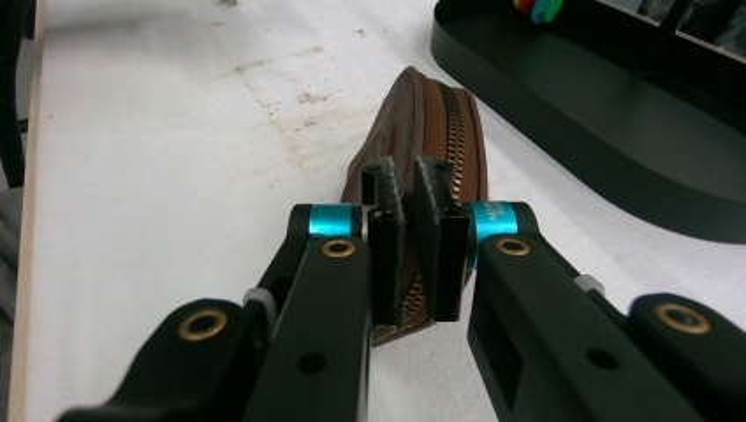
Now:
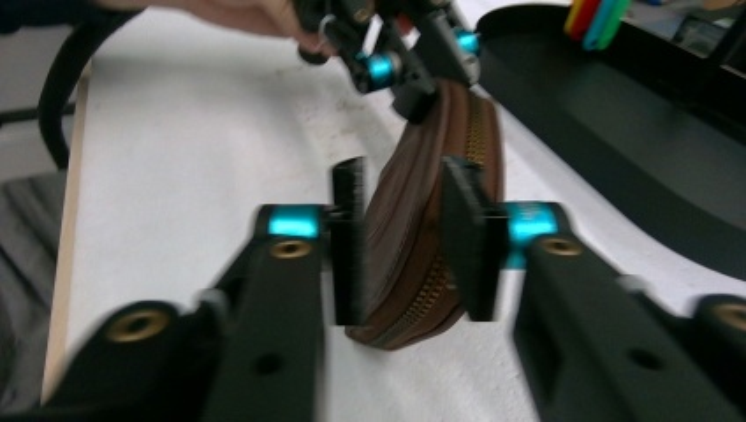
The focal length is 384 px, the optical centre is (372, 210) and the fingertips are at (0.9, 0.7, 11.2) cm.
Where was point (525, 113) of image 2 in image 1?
[484, 91]
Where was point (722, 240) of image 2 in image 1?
[678, 201]
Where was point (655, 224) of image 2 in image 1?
[617, 191]
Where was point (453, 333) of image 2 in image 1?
[427, 332]
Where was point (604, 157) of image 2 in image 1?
[562, 129]
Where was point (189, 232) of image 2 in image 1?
[152, 239]
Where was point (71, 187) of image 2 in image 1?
[27, 200]
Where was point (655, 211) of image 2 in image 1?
[616, 179]
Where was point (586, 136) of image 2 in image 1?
[543, 108]
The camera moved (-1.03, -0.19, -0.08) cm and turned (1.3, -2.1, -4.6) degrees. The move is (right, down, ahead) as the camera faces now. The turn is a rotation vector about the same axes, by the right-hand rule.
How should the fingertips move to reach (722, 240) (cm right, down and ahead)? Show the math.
Same point in image 1: (678, 201)
Lens distortion: small
With the camera's turn undone = (678, 201) rotated by (-1.3, 2.1, 4.6) degrees = (701, 235)
Parallax in x = 701 - 722 = -21 px
Pixels from centre = 701 - 372 = 329 px
Depth = (focal length * move right - pixels from centre * move ahead) / parallax = (384 * (-1.03) - 329 * (-0.08)) / (-21) = (-395.52 - (-26.32)) / (-21) = -369.2 / (-21) = 17.6 cm
Right of the camera: about 16.2 cm
Down from the camera: about 1.4 cm
Offset = (right, down, depth) - fingertips = (16.2, 1.4, 17.6) - (0.9, 0.7, 11.2) = (15.3, 0.7, 6.4) cm
Between the fingers? no
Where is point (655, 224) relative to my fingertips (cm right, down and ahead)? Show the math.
Same point in image 1: (617, 191)
Lens distortion: small, but there's too little parallax to triangulate reliably
Estimated depth: about 20.5 cm
Right of the camera: about 15.3 cm
Down from the camera: about 0.7 cm
Offset = (right, down, depth) - fingertips = (15.3, 0.7, 20.5) - (0.9, 0.7, 11.2) = (14.4, 0.0, 9.3) cm
Between the fingers? no
